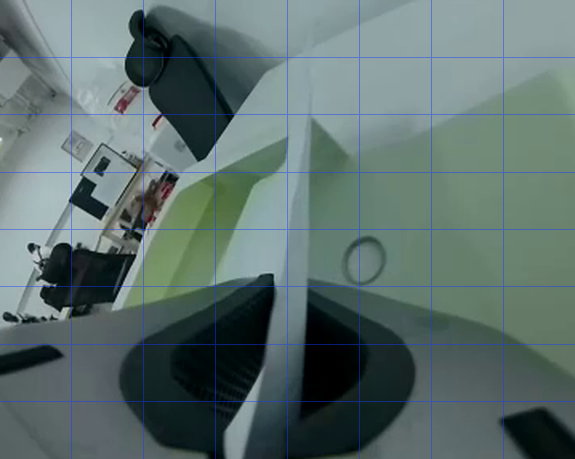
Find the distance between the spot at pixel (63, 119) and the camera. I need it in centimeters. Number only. 380.1
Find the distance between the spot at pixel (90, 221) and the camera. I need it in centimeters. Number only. 503.0
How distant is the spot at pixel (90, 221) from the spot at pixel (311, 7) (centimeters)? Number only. 679.1
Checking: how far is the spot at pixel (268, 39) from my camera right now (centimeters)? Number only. 44.7
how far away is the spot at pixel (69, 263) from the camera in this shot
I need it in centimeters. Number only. 140.4
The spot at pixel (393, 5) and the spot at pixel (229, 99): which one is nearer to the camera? spot at pixel (393, 5)
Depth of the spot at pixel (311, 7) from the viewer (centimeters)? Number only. 32.3
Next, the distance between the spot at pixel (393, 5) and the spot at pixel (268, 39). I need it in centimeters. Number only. 30.5
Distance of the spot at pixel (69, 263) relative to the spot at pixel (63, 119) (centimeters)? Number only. 495.4
